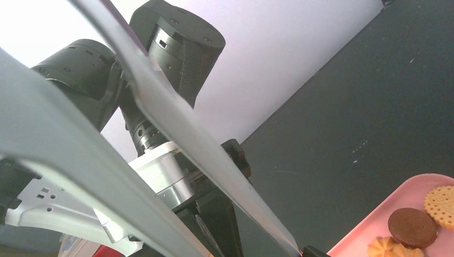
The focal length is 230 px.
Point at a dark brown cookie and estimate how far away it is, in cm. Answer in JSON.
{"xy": [411, 226], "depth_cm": 26.2}
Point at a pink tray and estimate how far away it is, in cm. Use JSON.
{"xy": [407, 196], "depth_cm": 29.6}
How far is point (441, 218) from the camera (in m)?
0.26
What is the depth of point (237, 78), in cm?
64.4
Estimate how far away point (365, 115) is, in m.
0.42
